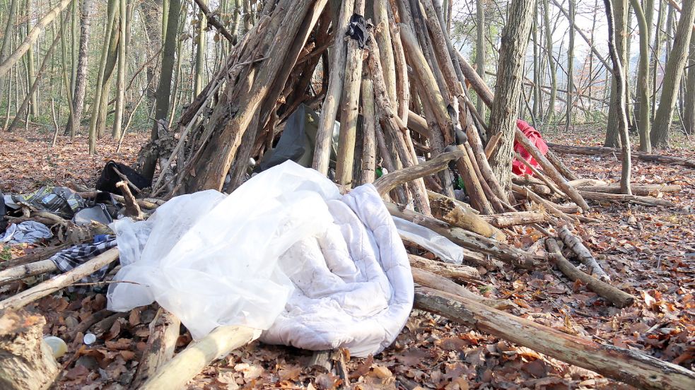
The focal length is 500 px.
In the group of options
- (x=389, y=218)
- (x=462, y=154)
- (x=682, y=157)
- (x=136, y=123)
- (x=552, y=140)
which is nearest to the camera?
(x=389, y=218)

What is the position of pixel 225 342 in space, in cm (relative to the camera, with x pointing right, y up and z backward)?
(-52, -63, -214)

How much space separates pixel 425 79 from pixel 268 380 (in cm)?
356

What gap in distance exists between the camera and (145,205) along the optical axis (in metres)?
4.02

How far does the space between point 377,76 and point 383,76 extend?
16cm

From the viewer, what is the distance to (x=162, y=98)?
7227 millimetres

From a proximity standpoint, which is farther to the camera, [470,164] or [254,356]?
[470,164]

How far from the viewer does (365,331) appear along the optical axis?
95.2 inches

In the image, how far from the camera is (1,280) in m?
2.44

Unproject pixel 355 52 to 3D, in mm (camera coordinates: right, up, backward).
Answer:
(70, 1279, -4508)

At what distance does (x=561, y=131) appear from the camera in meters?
14.0

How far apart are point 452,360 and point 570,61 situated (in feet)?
45.7

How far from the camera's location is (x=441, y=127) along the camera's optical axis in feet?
15.8

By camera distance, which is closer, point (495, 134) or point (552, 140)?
point (495, 134)

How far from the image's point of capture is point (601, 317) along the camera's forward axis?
9.92 feet

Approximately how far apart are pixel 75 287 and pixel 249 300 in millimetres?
1167

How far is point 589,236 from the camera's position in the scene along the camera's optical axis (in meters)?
4.29

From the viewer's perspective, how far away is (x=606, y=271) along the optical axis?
3.63 m

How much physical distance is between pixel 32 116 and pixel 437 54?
60.2 ft

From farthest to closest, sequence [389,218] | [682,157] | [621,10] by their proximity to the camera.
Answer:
[682,157] → [621,10] → [389,218]

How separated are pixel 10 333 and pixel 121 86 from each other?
864cm

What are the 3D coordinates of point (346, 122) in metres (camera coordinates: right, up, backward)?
(-0.01, 0.62, -4.29)
